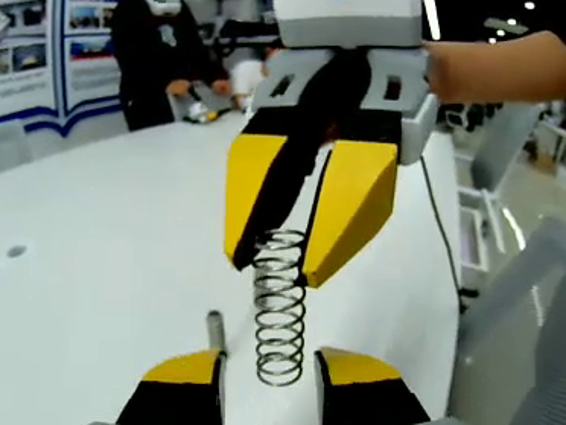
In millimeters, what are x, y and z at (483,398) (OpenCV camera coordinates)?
(196, 180, 230)

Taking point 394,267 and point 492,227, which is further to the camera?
point 492,227

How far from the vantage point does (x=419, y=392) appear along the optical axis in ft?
0.806

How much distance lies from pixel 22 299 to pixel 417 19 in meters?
0.479

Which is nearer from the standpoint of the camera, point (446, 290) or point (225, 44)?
point (446, 290)

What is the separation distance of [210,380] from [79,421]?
0.716 feet

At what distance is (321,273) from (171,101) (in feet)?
4.970

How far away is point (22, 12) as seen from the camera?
1.223 m

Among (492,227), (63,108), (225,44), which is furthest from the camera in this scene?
(225,44)

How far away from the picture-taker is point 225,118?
4.878ft

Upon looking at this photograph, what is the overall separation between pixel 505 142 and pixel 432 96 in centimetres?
116.2

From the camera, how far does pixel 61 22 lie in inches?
59.56

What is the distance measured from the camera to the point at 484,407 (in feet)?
0.721

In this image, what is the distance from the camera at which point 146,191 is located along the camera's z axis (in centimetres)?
63.2

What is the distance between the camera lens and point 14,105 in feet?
4.702

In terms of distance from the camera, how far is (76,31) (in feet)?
5.406

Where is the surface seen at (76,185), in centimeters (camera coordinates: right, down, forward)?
(-48.6, -6.1, 65.0)
